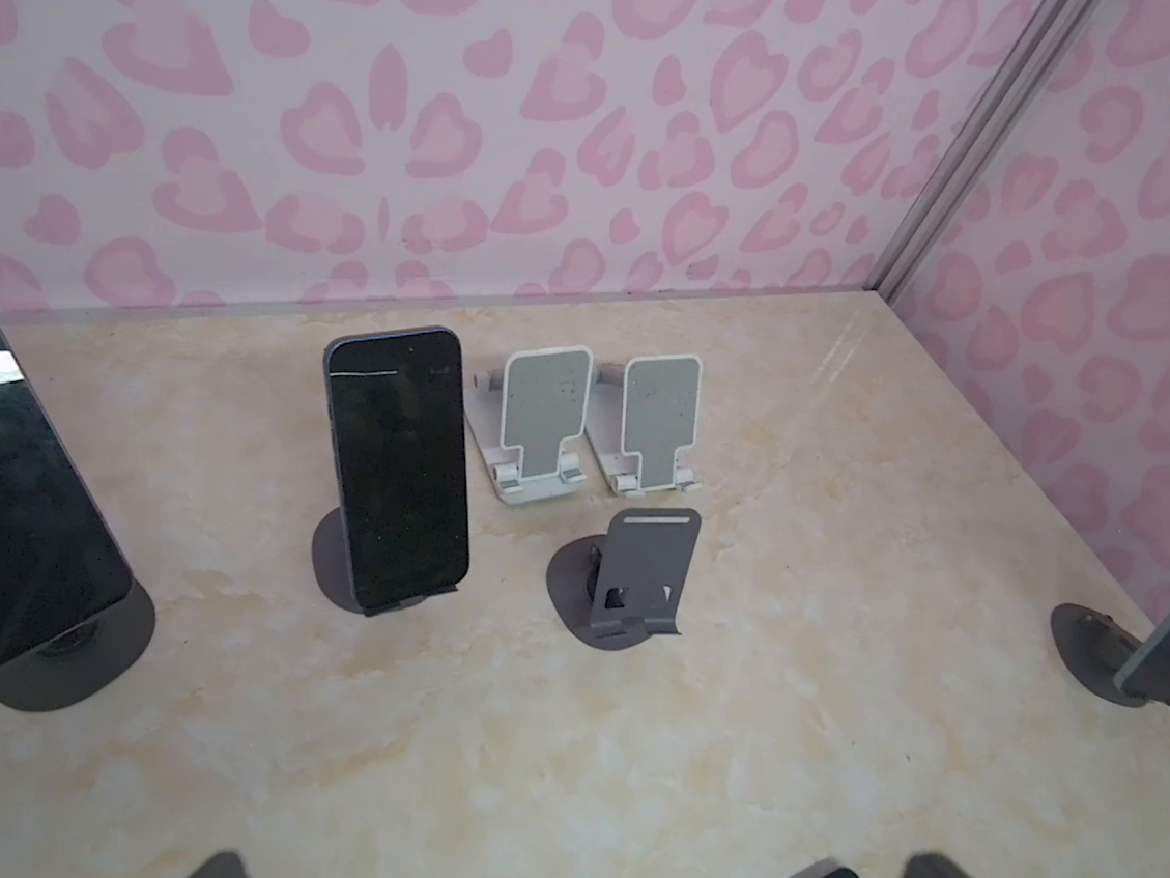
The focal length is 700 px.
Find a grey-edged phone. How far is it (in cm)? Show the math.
Pixel: (394, 373)
Endpoints: (389, 332), (420, 596)
Span in pixels = sqrt((420 - 389)**2 + (596 - 332)**2) = 266 px
Real span ~ 14.4 cm
Distance from the camera = focal length * real span / span in pixels = 700 * 14.4 / 266 = 37.9 cm
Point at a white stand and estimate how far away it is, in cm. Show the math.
Pixel: (525, 403)
Endpoints: (524, 352), (541, 499)
Span in pixels = sqrt((541 - 524)**2 + (499 - 352)**2) = 148 px
Real span ~ 10.7 cm
Distance from the camera = focal length * real span / span in pixels = 700 * 10.7 / 148 = 50.6 cm
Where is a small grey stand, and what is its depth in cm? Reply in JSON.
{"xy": [615, 576], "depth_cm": 42.0}
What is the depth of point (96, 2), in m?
0.411
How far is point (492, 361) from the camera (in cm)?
59.2
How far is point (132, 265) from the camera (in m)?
0.531
